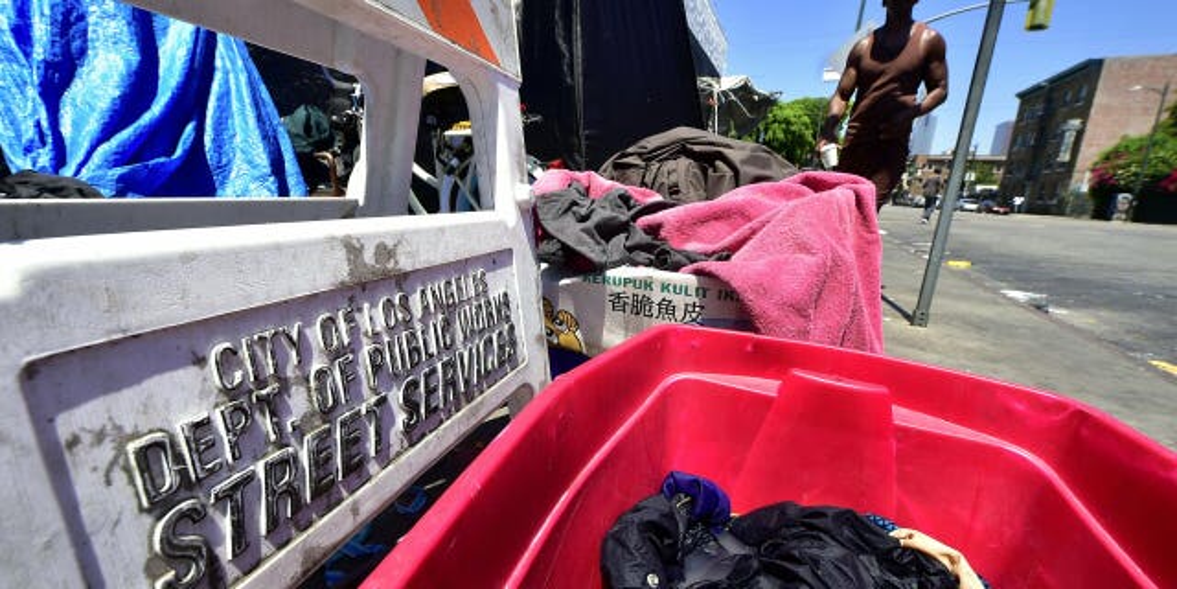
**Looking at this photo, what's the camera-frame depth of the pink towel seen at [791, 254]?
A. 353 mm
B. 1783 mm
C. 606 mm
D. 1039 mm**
D.

